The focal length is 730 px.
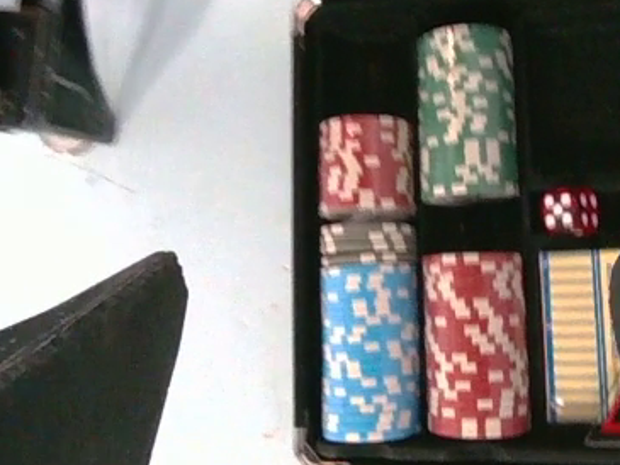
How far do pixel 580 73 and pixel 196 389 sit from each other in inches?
9.12

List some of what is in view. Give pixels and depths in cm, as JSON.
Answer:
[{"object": "card deck", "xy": [580, 338], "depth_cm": 27.4}]

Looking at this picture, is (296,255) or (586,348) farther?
(296,255)

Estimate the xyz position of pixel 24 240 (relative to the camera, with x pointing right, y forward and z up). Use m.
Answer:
(-0.151, 0.413, -0.003)

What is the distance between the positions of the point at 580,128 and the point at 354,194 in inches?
4.00

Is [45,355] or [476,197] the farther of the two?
[476,197]

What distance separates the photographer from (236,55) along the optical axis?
37.7cm

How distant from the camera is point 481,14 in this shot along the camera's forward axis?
0.977 feet

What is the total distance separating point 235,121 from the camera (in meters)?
0.37

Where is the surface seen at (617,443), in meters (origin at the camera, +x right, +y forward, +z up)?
(0.112, 0.260, -0.077)

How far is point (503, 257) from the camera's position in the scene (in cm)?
27.5

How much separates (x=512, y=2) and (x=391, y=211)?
10.1 cm

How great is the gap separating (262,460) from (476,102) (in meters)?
0.19

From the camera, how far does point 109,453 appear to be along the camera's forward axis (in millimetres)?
119

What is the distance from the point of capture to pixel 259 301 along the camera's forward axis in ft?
1.18

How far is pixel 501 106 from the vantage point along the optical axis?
0.927 ft

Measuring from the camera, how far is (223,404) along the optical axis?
0.36 metres

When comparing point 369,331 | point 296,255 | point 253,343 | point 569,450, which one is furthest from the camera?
point 253,343
